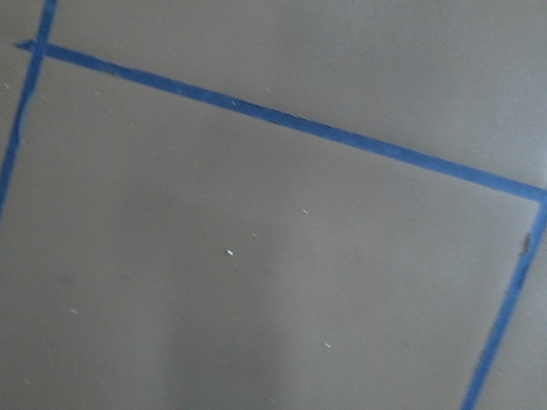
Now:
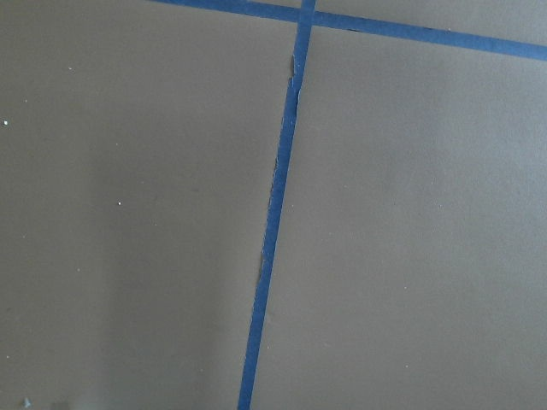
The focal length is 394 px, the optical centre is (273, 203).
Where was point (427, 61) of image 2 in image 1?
out of view
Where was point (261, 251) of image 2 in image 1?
out of view
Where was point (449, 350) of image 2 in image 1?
out of view
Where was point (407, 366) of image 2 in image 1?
out of view
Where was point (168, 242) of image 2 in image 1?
out of view
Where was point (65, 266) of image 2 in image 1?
out of view
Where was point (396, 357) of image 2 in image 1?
out of view
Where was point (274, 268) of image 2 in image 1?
out of view
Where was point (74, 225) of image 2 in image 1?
out of view
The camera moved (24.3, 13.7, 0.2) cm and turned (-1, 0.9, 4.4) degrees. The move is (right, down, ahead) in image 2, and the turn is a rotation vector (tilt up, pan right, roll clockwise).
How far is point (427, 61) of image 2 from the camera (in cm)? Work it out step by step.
In image 1: out of view, so can't triangulate
Depth ~ 28.7 cm
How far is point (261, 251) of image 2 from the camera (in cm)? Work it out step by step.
In image 1: out of view, so can't triangulate
Depth ~ 30.4 cm
